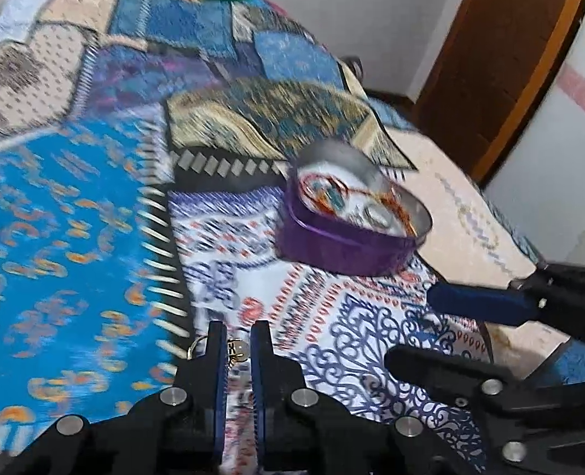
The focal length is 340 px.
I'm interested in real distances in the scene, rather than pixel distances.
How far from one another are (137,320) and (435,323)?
0.160 metres

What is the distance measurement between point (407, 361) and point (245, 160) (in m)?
0.176

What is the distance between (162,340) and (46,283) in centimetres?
6.4

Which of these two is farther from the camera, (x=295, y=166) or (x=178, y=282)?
(x=295, y=166)

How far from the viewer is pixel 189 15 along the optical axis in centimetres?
57.6

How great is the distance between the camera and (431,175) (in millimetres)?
329

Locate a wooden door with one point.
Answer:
(513,31)

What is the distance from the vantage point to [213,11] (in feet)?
1.981

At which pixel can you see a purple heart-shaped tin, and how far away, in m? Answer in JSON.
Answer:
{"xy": [342, 250], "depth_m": 0.180}

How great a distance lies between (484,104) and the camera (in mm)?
1610

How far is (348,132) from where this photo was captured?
0.321 m

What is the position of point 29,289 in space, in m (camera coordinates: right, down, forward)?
(-0.120, 0.024, 0.119)

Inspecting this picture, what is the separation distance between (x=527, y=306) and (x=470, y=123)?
1989 millimetres

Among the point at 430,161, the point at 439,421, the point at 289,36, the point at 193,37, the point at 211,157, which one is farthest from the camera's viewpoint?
the point at 289,36

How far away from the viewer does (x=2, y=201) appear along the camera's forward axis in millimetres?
151

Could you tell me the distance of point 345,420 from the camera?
7.2 cm

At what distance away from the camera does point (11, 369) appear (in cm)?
9.3

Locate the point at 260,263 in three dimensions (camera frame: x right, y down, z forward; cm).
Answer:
(-1.8, 1.5, 19.1)

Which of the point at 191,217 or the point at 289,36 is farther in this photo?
the point at 289,36
